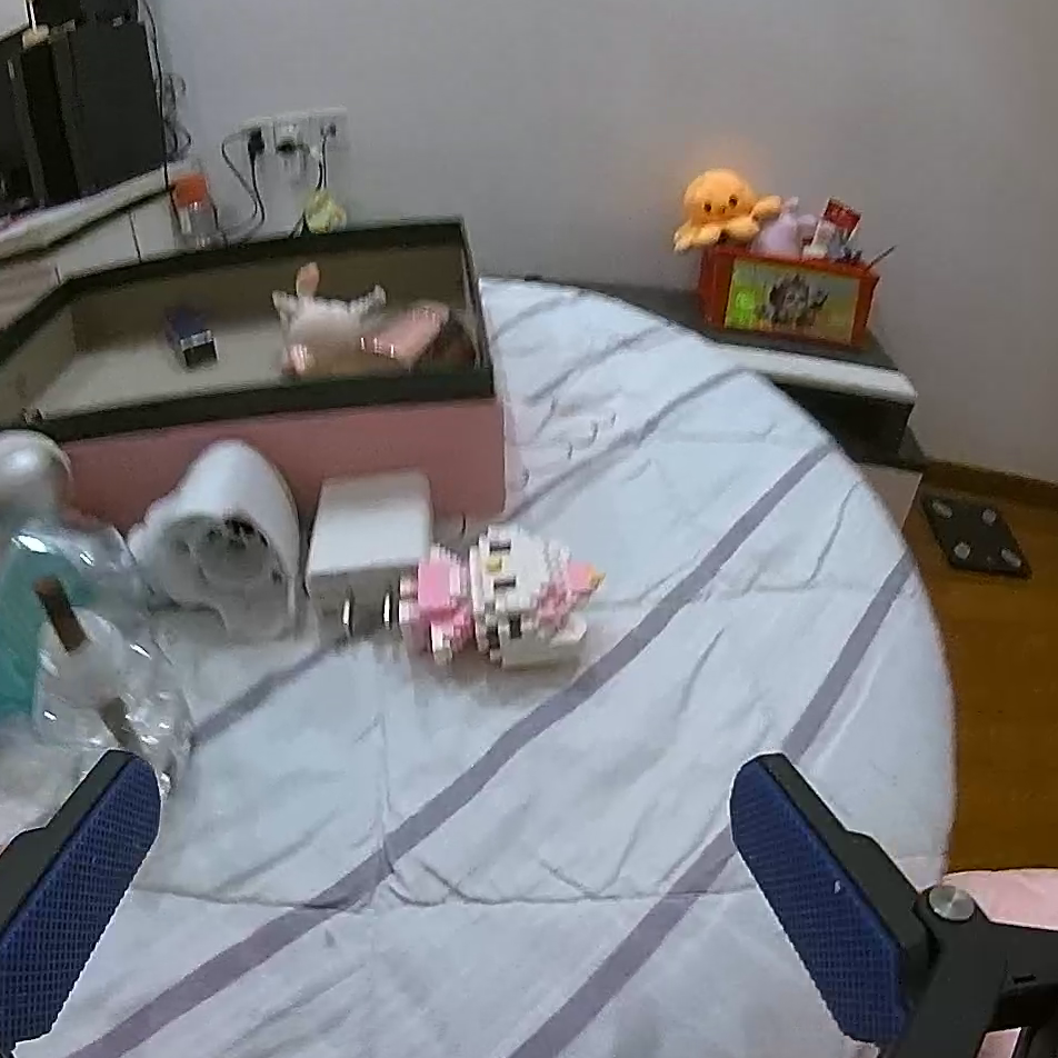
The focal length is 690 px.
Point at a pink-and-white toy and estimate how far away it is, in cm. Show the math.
Location: (506, 599)
Endpoints: (399, 591), (585, 600)
Span in pixels = sqrt((585 - 399)**2 + (600 - 591)**2) = 186 px
True span ~ 5.5 cm
Distance = focal length * true span / span in pixels = 690 * 5.5 / 186 = 20.4 cm
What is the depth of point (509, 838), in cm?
15.6
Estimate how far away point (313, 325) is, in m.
0.314
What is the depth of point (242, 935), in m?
0.139
